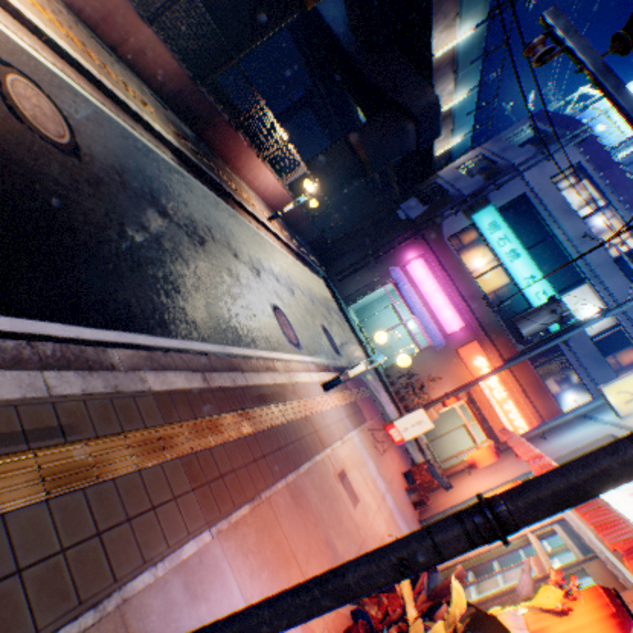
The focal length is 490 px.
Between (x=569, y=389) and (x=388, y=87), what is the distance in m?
17.9

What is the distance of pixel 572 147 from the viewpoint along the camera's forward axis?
89.0ft

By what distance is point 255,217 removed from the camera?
56.0ft

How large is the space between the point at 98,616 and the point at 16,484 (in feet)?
3.19

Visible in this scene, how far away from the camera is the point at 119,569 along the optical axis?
332 centimetres

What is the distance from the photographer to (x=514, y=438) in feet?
41.8

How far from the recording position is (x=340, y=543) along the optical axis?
7577 millimetres

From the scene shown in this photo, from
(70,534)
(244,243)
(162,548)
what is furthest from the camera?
(244,243)

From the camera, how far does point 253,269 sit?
517 inches

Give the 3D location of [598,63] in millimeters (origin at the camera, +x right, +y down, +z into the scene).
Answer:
(1592, -1452, 2922)

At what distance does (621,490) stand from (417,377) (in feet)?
58.9

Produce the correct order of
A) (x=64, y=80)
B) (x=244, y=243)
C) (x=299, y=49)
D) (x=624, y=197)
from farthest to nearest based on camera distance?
(x=299, y=49) > (x=624, y=197) > (x=244, y=243) > (x=64, y=80)

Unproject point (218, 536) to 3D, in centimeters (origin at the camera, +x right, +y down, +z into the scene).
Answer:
(-96, 209, 465)

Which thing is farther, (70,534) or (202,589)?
(202,589)

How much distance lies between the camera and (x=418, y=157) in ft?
118

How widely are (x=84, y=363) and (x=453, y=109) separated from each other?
2733cm

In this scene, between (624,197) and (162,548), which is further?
(624,197)

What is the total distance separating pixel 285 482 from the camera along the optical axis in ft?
22.5

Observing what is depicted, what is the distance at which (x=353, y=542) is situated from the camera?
320 inches

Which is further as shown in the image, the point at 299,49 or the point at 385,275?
the point at 299,49

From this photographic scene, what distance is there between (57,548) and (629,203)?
98.2 feet

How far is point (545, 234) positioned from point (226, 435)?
26.1 meters

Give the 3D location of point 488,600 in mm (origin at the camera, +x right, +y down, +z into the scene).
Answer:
(2635, 4427, 8085)
